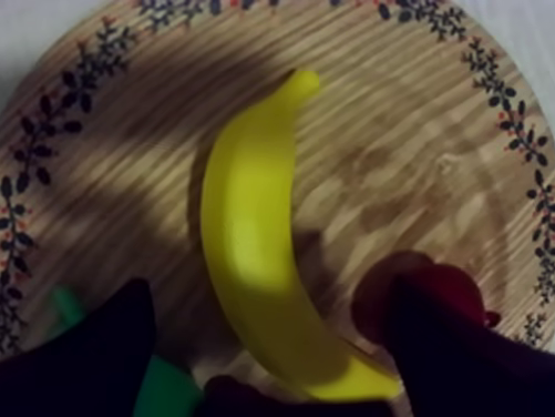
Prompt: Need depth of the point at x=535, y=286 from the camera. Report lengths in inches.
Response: About 8.5 inches

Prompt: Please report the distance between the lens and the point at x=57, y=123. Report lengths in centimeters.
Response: About 15.6 centimeters

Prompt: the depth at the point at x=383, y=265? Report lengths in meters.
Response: About 0.204 meters

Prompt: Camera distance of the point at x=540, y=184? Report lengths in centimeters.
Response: About 20.9 centimeters

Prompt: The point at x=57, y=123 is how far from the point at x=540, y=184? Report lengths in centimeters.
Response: About 24.4 centimeters

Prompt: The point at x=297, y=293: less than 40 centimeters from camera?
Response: Yes

